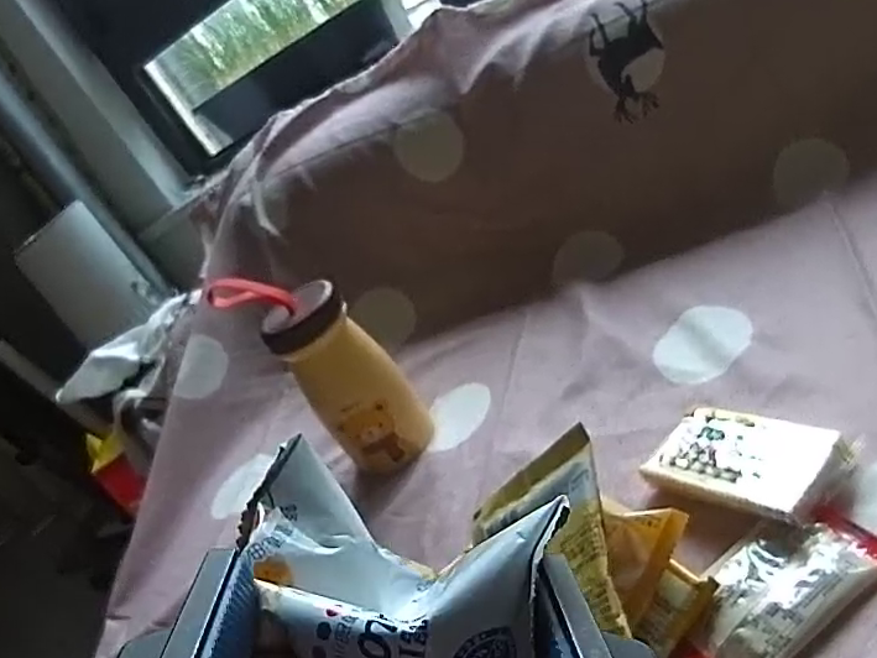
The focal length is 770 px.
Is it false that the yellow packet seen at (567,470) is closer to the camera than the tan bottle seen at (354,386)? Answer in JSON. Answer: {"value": "no"}
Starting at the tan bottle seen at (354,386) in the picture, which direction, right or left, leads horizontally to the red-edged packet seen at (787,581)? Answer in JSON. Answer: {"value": "right"}
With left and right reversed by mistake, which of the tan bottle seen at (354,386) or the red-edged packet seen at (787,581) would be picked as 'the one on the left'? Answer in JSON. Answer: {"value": "the red-edged packet"}
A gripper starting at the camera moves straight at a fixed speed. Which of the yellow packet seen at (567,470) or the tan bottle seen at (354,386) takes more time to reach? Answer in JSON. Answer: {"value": "the tan bottle"}
